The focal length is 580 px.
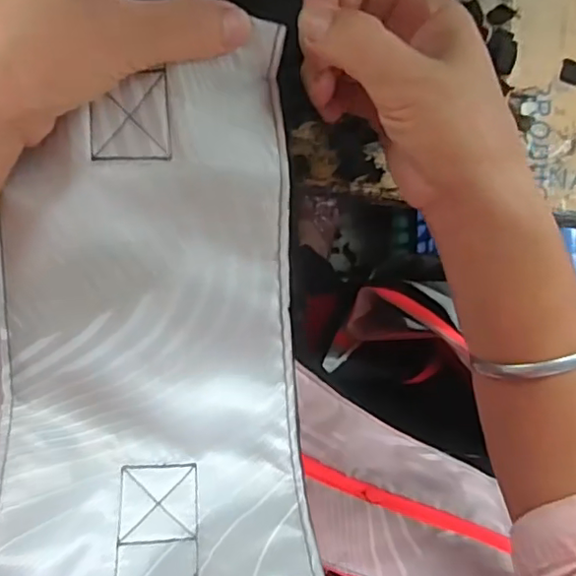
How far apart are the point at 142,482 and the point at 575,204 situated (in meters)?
0.286

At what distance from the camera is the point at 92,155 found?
24.4 centimetres

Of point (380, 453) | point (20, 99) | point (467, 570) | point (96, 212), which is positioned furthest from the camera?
point (380, 453)

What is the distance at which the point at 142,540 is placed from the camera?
0.234 meters

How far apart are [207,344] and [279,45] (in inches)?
5.27

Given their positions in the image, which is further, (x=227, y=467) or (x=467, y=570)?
(x=467, y=570)

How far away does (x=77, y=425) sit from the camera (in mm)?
256

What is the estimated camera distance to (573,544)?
0.288m

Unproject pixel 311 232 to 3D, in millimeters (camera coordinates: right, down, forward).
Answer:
(35, -84, 922)

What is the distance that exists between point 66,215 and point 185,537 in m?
0.144

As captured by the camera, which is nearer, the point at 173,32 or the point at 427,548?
the point at 173,32

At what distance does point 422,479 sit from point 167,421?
0.865 feet

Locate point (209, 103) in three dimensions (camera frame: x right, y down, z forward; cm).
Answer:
(-3.4, -7.7, 25.0)

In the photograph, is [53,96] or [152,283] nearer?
[53,96]

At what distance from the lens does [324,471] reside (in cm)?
43.1

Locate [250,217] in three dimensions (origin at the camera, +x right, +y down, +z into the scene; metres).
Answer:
(-0.017, -0.031, 0.262)

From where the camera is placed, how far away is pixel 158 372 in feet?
0.839

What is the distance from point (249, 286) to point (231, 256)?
0.016 meters

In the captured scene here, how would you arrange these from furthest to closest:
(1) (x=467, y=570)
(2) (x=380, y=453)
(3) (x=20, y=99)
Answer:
(2) (x=380, y=453), (1) (x=467, y=570), (3) (x=20, y=99)

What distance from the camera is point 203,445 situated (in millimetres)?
262

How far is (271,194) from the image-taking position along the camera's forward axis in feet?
0.862

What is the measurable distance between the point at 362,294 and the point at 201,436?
272 millimetres

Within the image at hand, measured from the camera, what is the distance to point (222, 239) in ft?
0.850
